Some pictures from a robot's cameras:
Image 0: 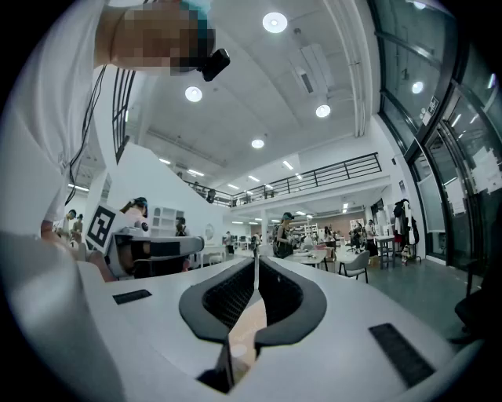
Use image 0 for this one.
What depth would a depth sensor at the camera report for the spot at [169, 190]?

around 310 cm

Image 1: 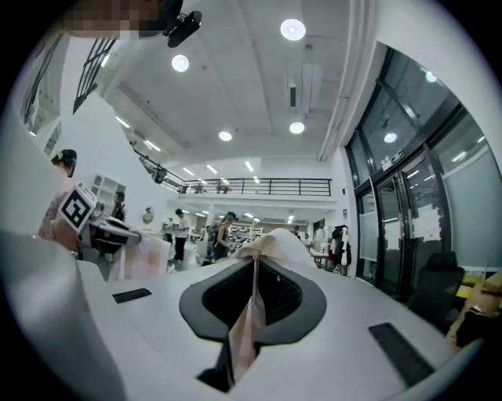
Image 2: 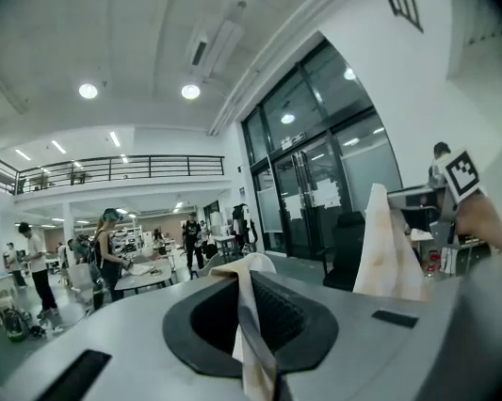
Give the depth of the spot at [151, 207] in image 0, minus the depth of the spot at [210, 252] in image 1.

45 cm

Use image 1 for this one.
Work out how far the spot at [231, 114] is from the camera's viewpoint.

around 421 cm

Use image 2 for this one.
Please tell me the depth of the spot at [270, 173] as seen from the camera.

around 391 cm

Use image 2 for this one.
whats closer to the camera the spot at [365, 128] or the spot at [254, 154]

the spot at [365, 128]

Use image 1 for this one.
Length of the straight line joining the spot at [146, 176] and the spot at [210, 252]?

around 331 cm

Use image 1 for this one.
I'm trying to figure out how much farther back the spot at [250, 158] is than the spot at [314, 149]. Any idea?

around 83 cm

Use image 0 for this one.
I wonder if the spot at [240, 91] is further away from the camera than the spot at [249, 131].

no

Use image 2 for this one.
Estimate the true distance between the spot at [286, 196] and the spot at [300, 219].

around 66 cm

